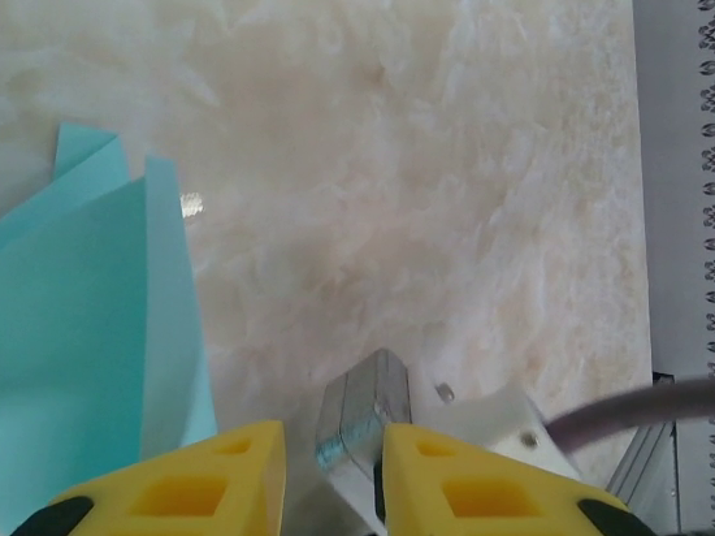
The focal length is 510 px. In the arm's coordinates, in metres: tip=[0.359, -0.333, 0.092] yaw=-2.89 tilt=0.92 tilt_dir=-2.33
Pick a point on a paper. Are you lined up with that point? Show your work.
Paper: at (66, 366)
Going straight down, the gripper lands at: (139, 376)
Error right in the image: about -0.019 m
Error up in the image: about 0.006 m
Image right, in the arm's axes = (cos(yaw), sin(yaw)) = (cos(-2.89), sin(-2.89)) = (-0.969, -0.249)
Image up, in the arm's axes = (-sin(yaw), cos(yaw)) = (0.249, -0.969)
Move = error right * image right + error up * image up = -0.019 * (-0.969, -0.249) + 0.006 * (0.249, -0.969) = (0.020, -0.001) m
Goal = tip + move = (0.359, -0.333) + (0.020, -0.001) = (0.379, -0.334) m
Distance to move = sqrt(0.020^2 + (-0.001)^2) = 0.02002 m
Lined up (within 0.02 m)? 0.02002 >= 0.02, so no
